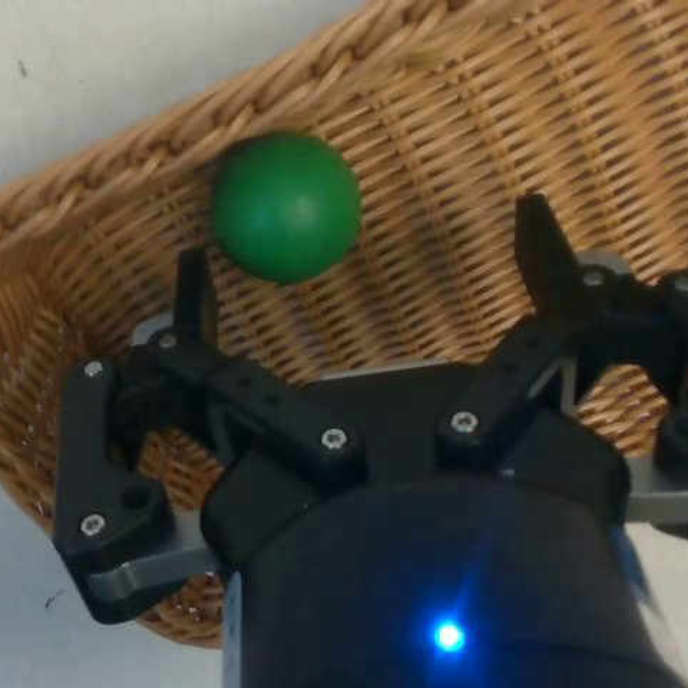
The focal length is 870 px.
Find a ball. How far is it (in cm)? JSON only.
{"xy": [284, 207], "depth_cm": 23.7}
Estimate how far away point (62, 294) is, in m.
0.29
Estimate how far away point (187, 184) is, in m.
0.27
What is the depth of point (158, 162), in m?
0.22
